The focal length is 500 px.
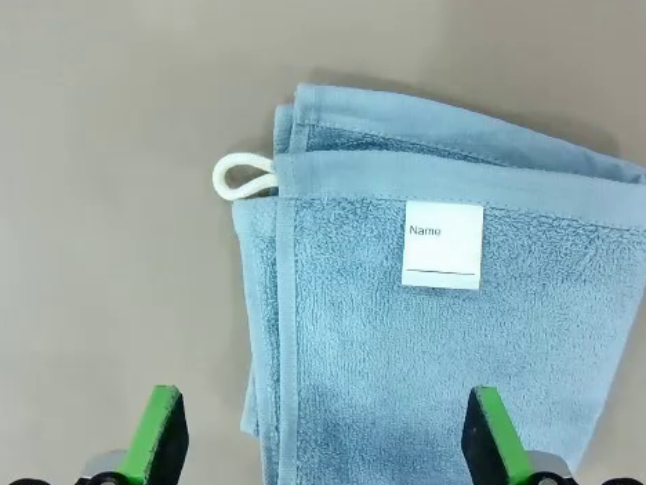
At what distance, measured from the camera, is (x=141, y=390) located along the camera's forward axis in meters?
0.259

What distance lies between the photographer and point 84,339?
25.5 centimetres

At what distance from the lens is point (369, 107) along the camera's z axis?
7.83 inches

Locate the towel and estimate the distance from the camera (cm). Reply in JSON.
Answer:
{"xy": [439, 351], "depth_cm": 21.5}

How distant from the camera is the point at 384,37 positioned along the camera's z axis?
0.193 m

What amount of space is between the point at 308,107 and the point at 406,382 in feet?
0.420

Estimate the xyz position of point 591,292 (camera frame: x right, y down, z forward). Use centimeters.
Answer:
(11.9, 2.2, 19.9)

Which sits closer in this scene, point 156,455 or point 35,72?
point 156,455

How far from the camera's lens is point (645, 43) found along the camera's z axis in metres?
0.176

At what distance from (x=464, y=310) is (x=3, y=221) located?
0.807ft

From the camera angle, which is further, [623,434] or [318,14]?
[623,434]

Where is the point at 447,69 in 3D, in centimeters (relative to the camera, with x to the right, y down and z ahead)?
(5.1, -7.1, 19.3)

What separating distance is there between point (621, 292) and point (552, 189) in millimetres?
62

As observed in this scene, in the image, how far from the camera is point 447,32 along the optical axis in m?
0.188

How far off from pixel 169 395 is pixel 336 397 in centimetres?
11.5

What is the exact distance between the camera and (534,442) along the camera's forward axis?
0.738ft

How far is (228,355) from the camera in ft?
0.800

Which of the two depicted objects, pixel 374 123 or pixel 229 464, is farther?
pixel 229 464
